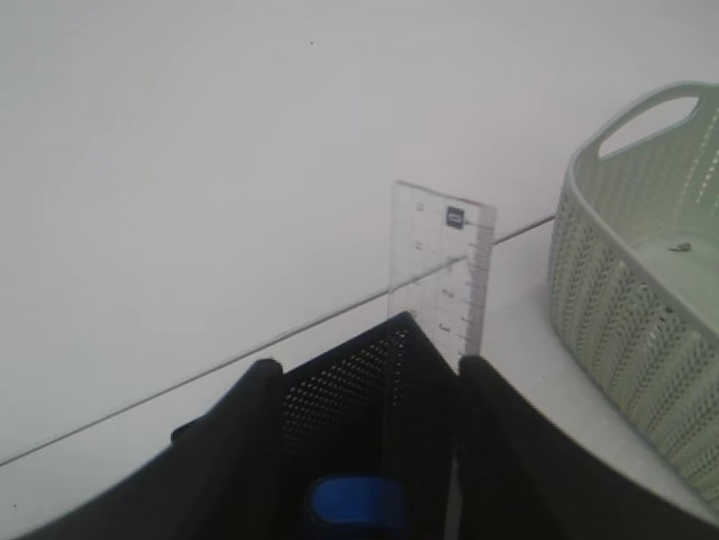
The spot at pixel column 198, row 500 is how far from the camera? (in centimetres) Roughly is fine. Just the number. 7
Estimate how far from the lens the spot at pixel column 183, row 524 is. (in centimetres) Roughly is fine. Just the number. 6
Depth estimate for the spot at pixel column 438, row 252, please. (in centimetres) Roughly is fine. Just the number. 14
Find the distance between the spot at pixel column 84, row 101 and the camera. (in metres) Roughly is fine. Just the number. 0.41
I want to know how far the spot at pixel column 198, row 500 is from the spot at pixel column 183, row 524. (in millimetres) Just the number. 6
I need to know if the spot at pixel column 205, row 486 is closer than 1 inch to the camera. no
